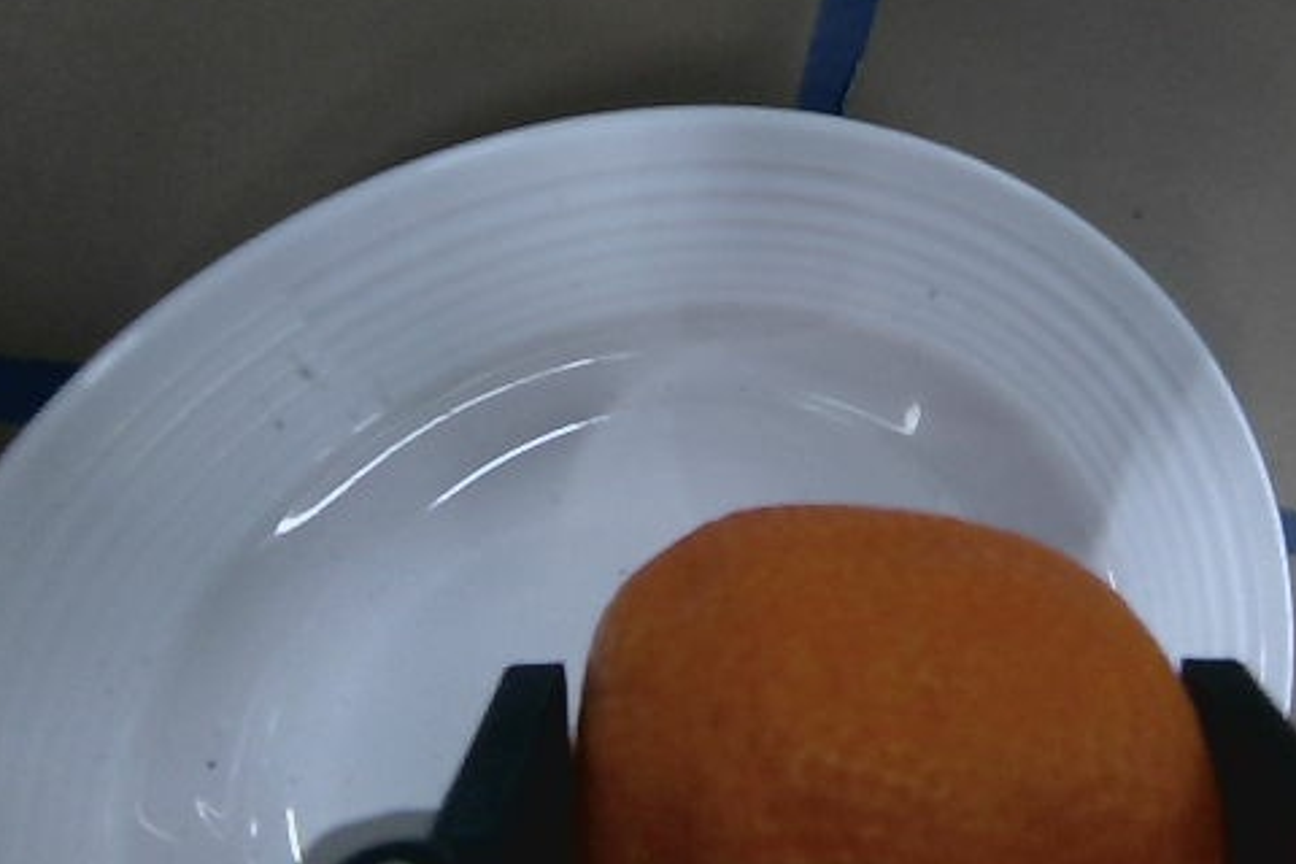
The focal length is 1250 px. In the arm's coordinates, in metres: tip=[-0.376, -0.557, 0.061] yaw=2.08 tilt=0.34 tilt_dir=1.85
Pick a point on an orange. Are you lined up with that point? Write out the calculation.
Orange: pixel (878, 708)
Spot straight below the gripper: (719, 528)
Gap right in the picture ≈ -0.010 m, ignoring height (the point only appears right of the landing spot because of the viewpoint)
Gap up in the picture ≈ 0.018 m, ignoring height (the point only appears below the landing spot because of the viewpoint)
Picture right, in the arm's axes = (cos(yaw), sin(yaw)) = (cos(2.08), sin(2.08)) = (-0.487, 0.873)
Picture up, in the arm's axes = (-sin(yaw), cos(yaw)) = (-0.873, -0.487)
Move = gap right × picture right + gap up × picture up = -0.010 × (-0.487, 0.873) + 0.018 × (-0.873, -0.487) = (-0.011, -0.017) m
New position = tip + move = (-0.376, -0.557) + (-0.011, -0.017) = (-0.387, -0.574) m
Length of the move = √((-0.011)² + (-0.017)²) = 0.02025 m
Lined up (within 0.02 m)? 0.02025 ≥ 0.02, so no
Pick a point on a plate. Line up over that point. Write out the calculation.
Plate: pixel (211, 627)
Spot straight below the gripper: (719, 528)
Gap right in the picture ≈ -0.079 m
Gap up in the picture ≈ 0.008 m, ignoring height (the point only appears below the landing spot because of the viewpoint)
Picture right, in the arm's axes = (cos(yaw), sin(yaw)) = (cos(2.08), sin(2.08)) = (-0.487, 0.873)
Picture up, in the arm's axes = (-sin(yaw), cos(yaw)) = (-0.873, -0.487)
Move = gap right × picture right + gap up × picture up = -0.079 × (-0.487, 0.873) + 0.008 × (-0.873, -0.487) = (0.031, -0.073) m
New position = tip + move = (-0.376, -0.557) + (0.031, -0.073) = (-0.345, -0.630) m
Length of the move = √(0.031² + (-0.073)²) = 0.079 m
Lined up before moving (within 0.02 m)? 0.079 ≥ 0.02, so no
